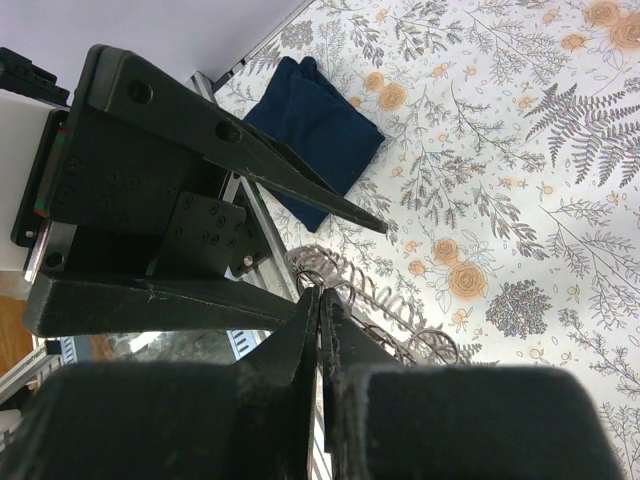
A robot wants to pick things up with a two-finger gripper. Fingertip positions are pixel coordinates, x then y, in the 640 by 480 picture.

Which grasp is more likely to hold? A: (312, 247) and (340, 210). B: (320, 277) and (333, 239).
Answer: B

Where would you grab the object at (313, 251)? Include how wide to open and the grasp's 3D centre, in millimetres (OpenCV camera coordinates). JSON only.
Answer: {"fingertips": [[316, 268], [329, 243]], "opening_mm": 37, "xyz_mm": [-1, 14, 511]}

